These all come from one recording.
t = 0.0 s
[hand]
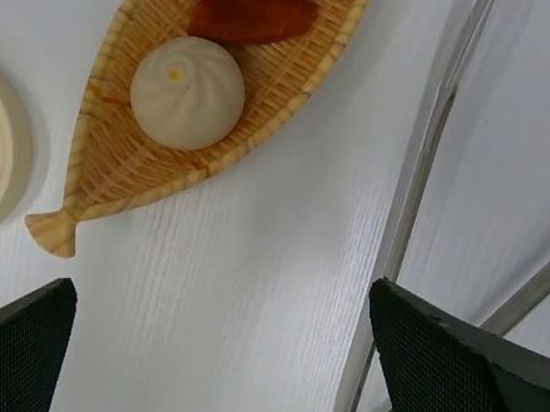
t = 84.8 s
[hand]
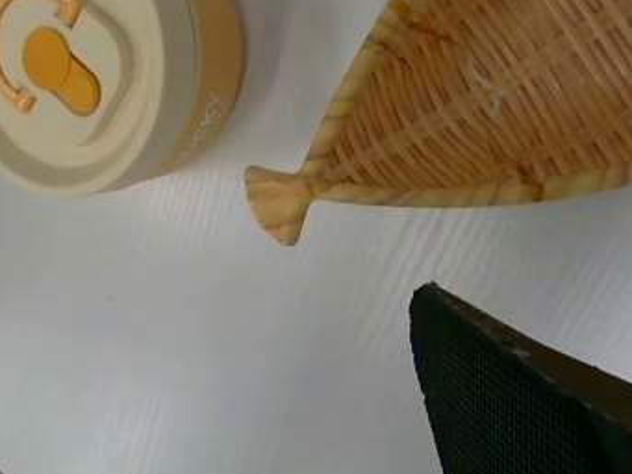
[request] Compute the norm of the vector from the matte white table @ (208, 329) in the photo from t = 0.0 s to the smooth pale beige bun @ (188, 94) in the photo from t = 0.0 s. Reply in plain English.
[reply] distance from the matte white table @ (208, 329) in the photo from t = 0.0 s to the smooth pale beige bun @ (188, 94) in the photo from t = 0.0 s is roughly 0.142 meters
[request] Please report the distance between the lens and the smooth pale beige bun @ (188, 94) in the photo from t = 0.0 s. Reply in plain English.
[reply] In camera coordinates, the smooth pale beige bun @ (188, 94) in the photo from t = 0.0 s has a depth of 0.234 meters.
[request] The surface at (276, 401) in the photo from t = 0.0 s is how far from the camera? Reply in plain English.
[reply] By my estimate, the surface at (276, 401) in the photo from t = 0.0 s is 0.295 meters from the camera.
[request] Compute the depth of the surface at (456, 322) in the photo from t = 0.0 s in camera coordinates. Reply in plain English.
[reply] The surface at (456, 322) in the photo from t = 0.0 s lies at roughly 0.113 meters from the camera.
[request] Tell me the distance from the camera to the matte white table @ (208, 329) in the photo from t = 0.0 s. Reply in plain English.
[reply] The estimated depth of the matte white table @ (208, 329) in the photo from t = 0.0 s from the camera is 0.294 meters.
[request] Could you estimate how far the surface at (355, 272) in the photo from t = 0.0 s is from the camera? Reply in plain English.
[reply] The depth of the surface at (355, 272) in the photo from t = 0.0 s is 0.286 meters.
